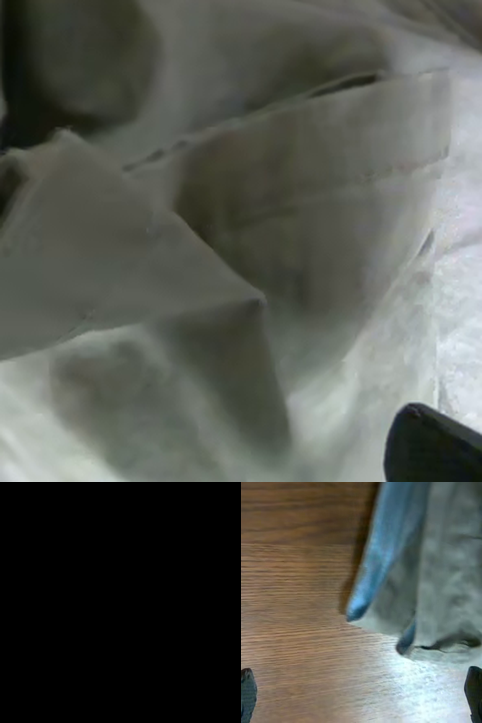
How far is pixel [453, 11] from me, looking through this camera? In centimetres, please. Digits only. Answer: 19.4
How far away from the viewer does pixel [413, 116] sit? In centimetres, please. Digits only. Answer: 18.4
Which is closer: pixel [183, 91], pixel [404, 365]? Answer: pixel [183, 91]
